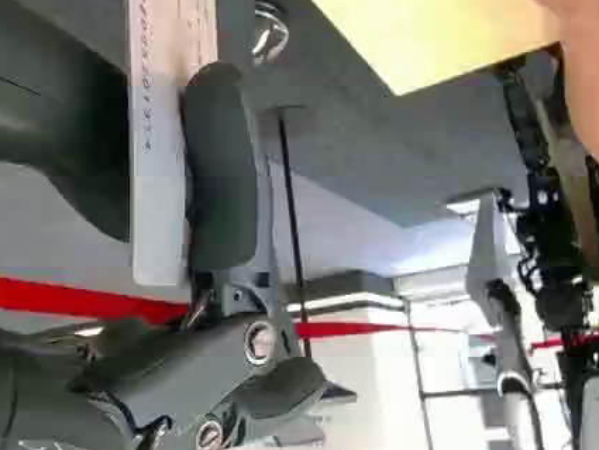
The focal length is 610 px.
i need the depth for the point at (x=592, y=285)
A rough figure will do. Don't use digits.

one hundred eighty centimetres

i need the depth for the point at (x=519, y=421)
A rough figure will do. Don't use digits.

one hundred eighty-three centimetres

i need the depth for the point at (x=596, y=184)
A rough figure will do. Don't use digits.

one hundred ninety-five centimetres

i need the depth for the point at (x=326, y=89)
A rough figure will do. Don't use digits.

two hundred twenty-one centimetres

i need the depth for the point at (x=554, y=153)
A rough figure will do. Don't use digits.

two hundred six centimetres

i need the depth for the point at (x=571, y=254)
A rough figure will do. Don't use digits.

one hundred eighty-eight centimetres

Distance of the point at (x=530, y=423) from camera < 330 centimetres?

yes

